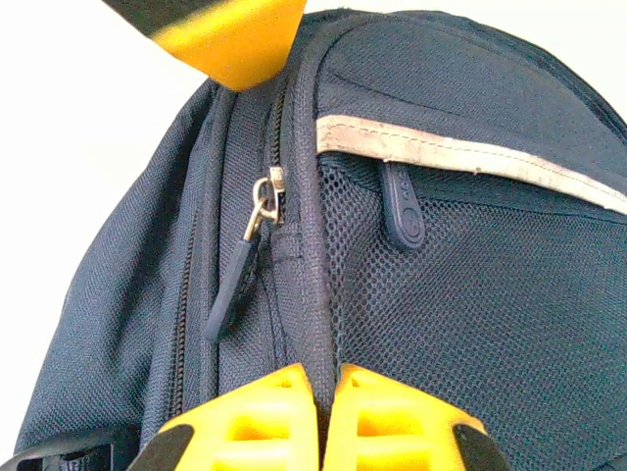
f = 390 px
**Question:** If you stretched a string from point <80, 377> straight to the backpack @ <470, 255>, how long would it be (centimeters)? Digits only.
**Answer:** 12.8

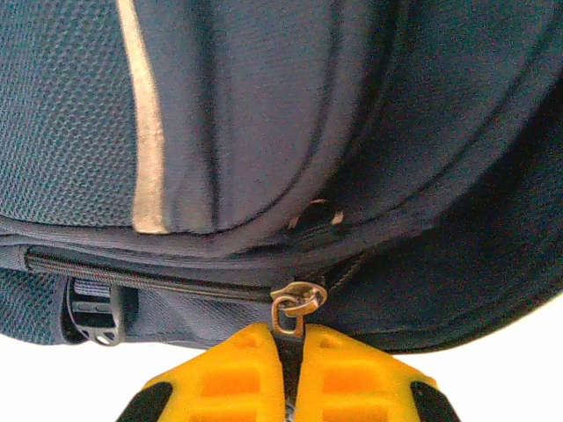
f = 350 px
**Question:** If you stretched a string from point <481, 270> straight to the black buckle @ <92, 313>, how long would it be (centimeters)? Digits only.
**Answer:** 11.2

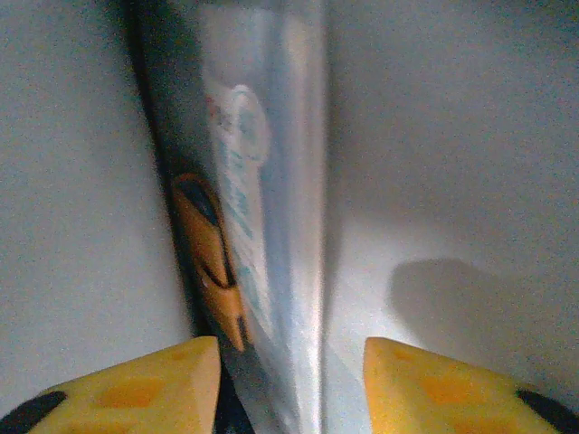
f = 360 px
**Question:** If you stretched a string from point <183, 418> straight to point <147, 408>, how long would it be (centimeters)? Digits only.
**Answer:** 0.9

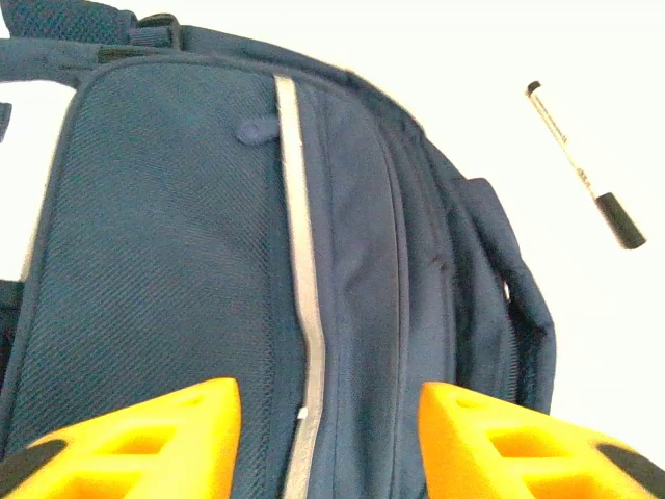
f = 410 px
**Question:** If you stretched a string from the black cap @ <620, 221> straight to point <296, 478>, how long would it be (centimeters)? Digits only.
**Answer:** 27.2

